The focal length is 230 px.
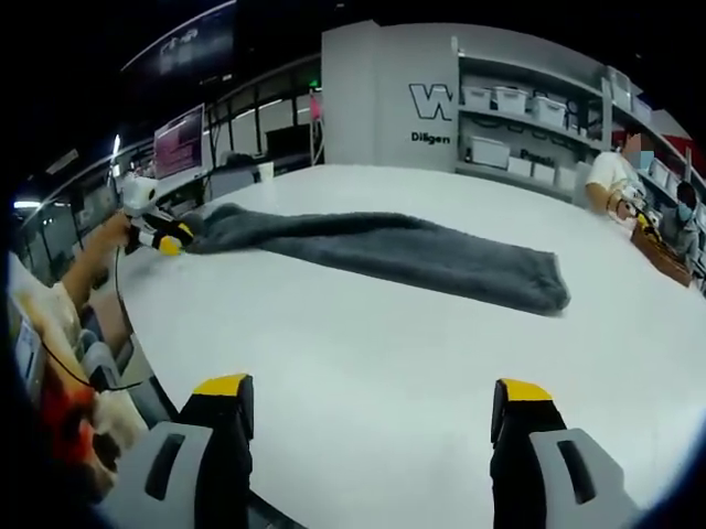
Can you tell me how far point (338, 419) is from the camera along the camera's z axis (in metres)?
0.141

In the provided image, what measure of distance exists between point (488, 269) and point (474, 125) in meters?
2.584

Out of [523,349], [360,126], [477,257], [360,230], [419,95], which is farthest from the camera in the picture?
[360,126]

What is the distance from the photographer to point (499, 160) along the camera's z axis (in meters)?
1.804

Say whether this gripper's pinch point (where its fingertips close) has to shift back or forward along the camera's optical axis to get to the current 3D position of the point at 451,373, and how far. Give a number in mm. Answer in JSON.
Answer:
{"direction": "forward", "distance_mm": 41}

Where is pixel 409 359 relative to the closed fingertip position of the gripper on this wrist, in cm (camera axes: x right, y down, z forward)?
(2.6, 1.7, 5.6)

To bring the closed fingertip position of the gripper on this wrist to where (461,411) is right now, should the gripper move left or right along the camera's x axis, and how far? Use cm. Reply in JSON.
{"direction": "right", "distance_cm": 6.0}

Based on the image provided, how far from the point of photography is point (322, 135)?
2487mm

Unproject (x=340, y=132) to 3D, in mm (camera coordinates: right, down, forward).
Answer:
(-303, -1760, 2512)

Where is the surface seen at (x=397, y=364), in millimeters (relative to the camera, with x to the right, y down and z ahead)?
(27, 74, 181)

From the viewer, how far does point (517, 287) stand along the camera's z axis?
0.242 metres

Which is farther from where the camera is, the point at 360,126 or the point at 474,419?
the point at 360,126

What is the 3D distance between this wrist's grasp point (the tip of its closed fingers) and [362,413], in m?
0.049

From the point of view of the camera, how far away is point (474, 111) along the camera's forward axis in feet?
4.975

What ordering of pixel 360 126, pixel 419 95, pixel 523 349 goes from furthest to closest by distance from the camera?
pixel 360 126
pixel 419 95
pixel 523 349

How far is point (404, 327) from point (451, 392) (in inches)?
3.12

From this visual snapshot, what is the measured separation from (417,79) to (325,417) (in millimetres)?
3022

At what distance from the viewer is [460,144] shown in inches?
84.74

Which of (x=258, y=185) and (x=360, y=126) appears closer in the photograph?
(x=258, y=185)

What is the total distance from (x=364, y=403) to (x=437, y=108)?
112.91 inches

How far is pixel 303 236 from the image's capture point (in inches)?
14.32

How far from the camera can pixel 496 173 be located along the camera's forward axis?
1.780 m

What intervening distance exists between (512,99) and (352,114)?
1838 millimetres

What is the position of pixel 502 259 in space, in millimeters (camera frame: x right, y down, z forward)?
(198, -21, 293)

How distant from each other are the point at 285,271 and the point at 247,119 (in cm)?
510.3

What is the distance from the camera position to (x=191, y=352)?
18.1 cm
